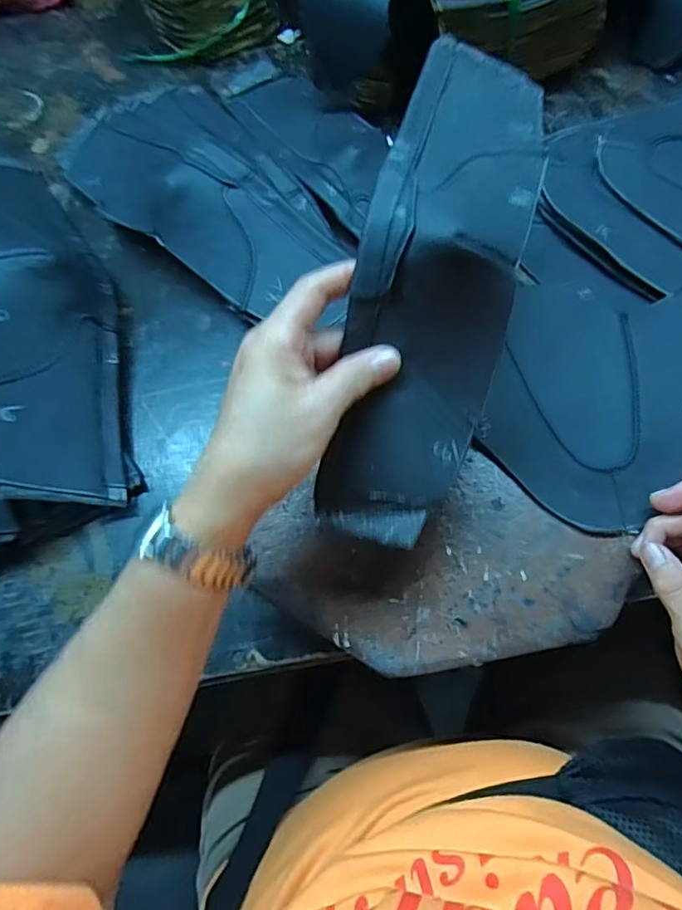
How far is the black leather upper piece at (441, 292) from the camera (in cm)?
31.8
